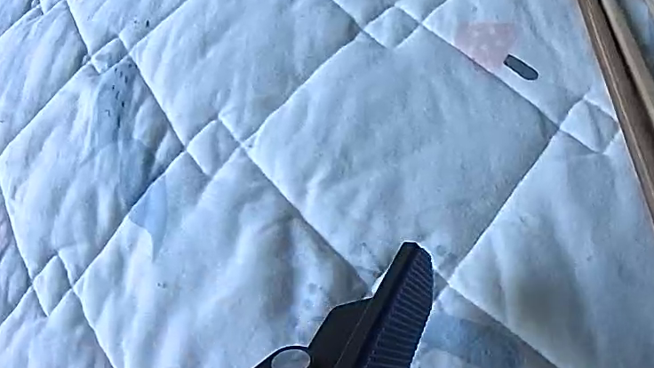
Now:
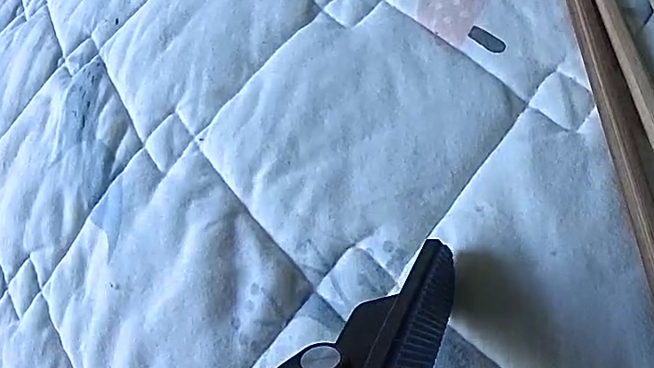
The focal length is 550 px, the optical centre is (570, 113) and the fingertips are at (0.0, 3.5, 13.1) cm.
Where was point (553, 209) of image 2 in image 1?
[588, 220]
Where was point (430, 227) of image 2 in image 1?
[477, 234]
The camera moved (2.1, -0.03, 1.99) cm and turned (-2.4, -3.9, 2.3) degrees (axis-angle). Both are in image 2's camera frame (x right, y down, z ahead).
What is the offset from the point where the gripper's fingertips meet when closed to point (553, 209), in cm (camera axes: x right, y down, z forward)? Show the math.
Match in image 1: (588, 220)
Lens distortion: small
Corrected for the turn = (588, 220) rotated by (2.4, 3.9, -2.3) degrees = (629, 195)
Disparity in x = 629 − 553 = 76 px
Pixels from centre = 629 − 570 = 59 px
Depth = (focal length × move right − pixels from centre × move ahead) / disparity = (550 × 2.1 − 59 × 1.99) / 76 = (1155 − 117.41) / 76 = 1037.59 / 76 = 13.7 cm
Right of the camera = (x − centre x) × depth / focal length = (553 − 570) × 13.7 / 550 = -0.4 cm
Down from the camera = (y − centre y) × depth / focal length = (209 − 113) × 13.7 / 550 = 2.4 cm
From the fingertips = (right, down, depth) − fingertips = (-0.4, 2.4, 13.7) − (0.0, 3.5, 13.1) = (-0.4, -1.1, 0.6) cm
Between the fingers? maybe
